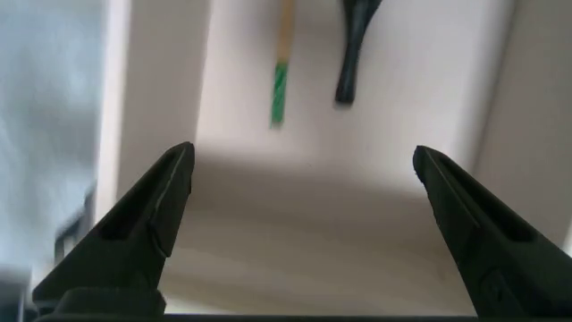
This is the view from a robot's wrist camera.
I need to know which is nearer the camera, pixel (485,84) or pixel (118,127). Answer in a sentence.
In the depth comparison of pixel (485,84) and pixel (118,127), the closer one is pixel (118,127).

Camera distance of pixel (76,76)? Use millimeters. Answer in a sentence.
Pixel (76,76) lies at roughly 807 millimetres from the camera.

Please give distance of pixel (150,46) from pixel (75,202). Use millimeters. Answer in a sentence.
In the real scene, pixel (150,46) and pixel (75,202) are separated by 839 millimetres, point to point.

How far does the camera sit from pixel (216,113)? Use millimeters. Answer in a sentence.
Relative to the camera, pixel (216,113) sits at a depth of 365 millimetres.

